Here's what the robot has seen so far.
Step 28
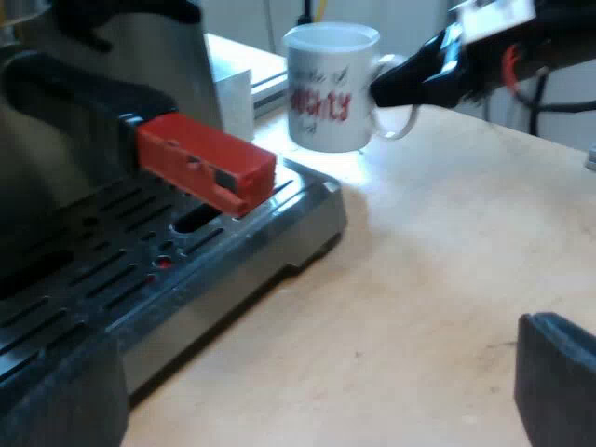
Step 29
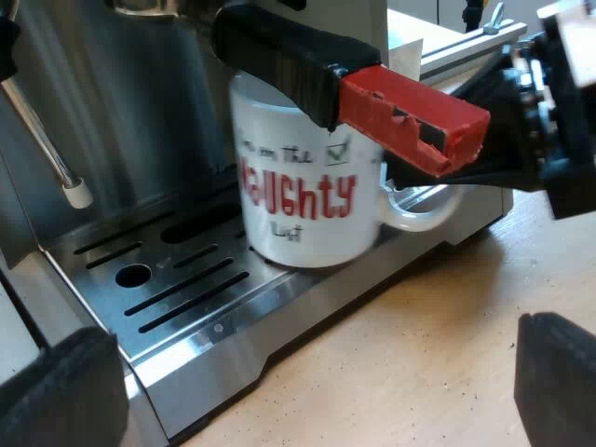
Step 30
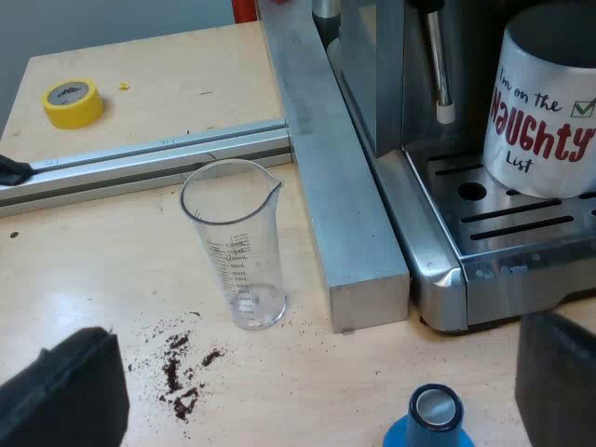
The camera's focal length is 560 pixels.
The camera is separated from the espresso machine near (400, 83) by 380 mm.
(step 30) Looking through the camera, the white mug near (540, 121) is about 329 mm away.
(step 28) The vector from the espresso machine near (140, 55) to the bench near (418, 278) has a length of 257 mm.
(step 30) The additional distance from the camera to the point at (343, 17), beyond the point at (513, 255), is 115 mm.
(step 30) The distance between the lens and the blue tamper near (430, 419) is 263 mm.
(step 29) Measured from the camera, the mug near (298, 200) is 286 mm away.
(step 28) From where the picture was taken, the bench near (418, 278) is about 432 mm away.
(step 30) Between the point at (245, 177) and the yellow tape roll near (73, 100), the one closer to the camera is the point at (245, 177).
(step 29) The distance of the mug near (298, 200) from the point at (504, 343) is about 163 mm.
